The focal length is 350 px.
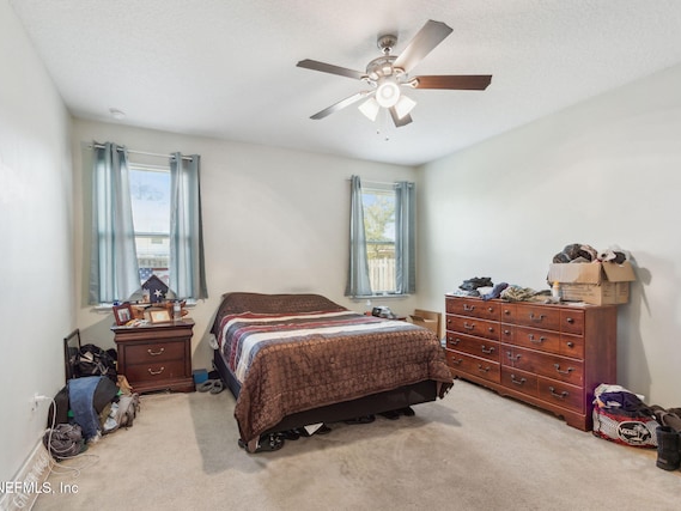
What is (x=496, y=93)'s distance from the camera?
3165 millimetres

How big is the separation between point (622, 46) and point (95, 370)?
488 centimetres

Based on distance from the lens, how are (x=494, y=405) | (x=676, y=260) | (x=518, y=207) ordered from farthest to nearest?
(x=518, y=207), (x=494, y=405), (x=676, y=260)

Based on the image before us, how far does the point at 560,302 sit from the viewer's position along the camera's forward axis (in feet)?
10.3

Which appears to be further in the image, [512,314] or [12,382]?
[512,314]

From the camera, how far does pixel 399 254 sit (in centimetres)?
532

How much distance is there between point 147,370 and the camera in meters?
3.38

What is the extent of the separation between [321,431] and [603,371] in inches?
91.6

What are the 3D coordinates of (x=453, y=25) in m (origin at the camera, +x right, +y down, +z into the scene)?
(0.71, -1.45, 2.26)

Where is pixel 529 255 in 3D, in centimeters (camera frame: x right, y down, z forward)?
(202, 0, 386)

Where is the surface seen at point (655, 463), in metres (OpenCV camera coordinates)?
(2.01, 1.33, 2.33)

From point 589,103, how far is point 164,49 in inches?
142

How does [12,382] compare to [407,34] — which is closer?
[12,382]

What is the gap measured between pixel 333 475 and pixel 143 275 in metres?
2.96

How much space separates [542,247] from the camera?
12.2 ft

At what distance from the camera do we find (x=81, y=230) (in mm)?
3550

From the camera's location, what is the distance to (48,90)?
2.69 meters

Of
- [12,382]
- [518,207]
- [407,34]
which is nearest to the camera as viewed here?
[12,382]

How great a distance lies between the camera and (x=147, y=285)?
3.78 meters

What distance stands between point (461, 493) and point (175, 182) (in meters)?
3.85

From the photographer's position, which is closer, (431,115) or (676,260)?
(676,260)

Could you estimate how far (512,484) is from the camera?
2077 mm

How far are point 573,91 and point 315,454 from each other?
11.8ft
